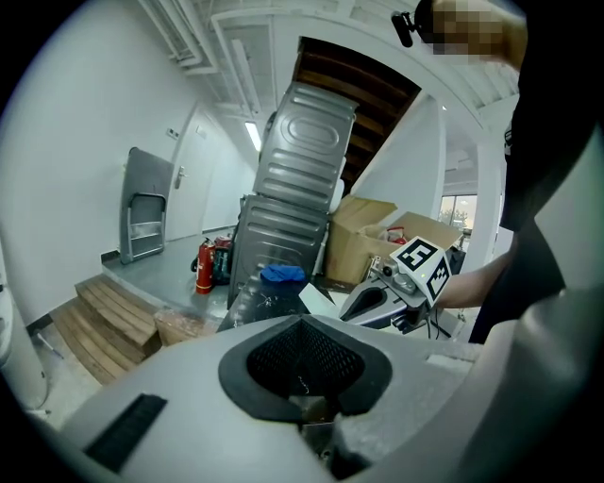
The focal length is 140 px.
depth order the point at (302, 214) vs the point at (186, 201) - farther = The point at (186, 201).
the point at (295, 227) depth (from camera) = 84.7 cm.
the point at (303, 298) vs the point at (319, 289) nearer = The point at (303, 298).
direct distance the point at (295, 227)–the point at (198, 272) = 88.7 cm.
